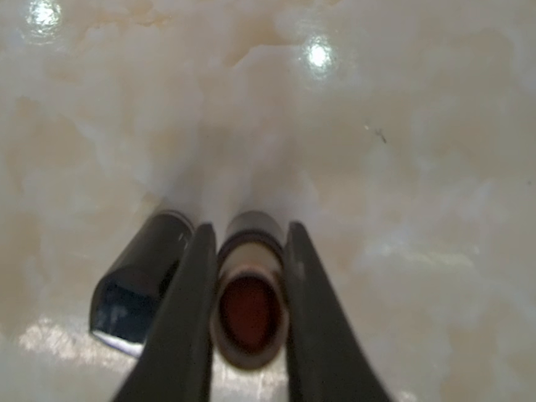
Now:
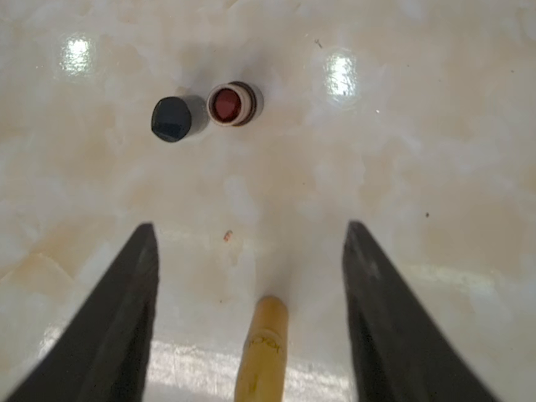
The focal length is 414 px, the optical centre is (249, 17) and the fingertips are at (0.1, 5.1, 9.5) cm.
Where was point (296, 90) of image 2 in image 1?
[341, 212]
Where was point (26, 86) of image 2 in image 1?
out of view
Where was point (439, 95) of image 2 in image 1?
out of view
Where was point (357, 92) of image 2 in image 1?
[442, 223]
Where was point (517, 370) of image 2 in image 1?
out of view
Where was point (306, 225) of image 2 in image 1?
out of view
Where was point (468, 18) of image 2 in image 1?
out of view
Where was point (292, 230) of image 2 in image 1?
out of view
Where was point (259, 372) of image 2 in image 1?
out of view
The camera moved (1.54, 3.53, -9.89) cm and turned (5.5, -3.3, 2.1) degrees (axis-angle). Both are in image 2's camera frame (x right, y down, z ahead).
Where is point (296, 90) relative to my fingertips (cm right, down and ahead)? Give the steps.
Same point in image 1: (341, 212)
Lens distortion: small
Corrected for the turn = (341, 212) rotated by (-5.5, 3.3, -2.1) degrees = (380, 262)
Disparity in y = 262 - 90 = 172 px
Pixels from centre = 262 - 17 = 245 px
Depth = (focal length * move down - pixels from centre * move ahead) / disparity = (414 * 3.53 - 245 * (-9.89)) / 172 = (1461.42 - (-2423.05)) / 172 = 3884.47 / 172 = 22.6 cm
Right of the camera: about 2.6 cm
Down from the camera: about 3.7 cm
Offset = (right, down, depth) - fingertips = (2.6, 3.7, 22.6) - (0.1, 5.1, 9.5) = (2.5, -1.4, 13.1) cm
Between the fingers? no
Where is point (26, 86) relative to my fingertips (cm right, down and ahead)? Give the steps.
Same point in image 1: out of view, so can't triangulate
Estimated depth: about 25.3 cm
Right of the camera: about -13.6 cm
Down from the camera: about 3.9 cm
Offset = (right, down, depth) - fingertips = (-13.6, 3.9, 25.3) - (0.1, 5.1, 9.5) = (-13.7, -1.2, 15.8) cm
Between the fingers? no
